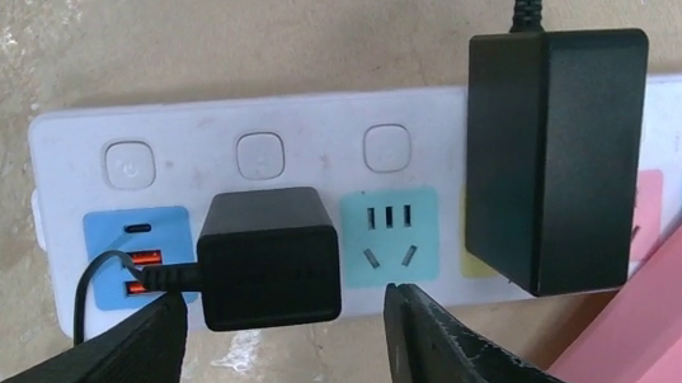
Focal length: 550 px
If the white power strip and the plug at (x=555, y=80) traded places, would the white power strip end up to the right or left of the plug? right
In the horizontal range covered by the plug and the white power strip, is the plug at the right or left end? right
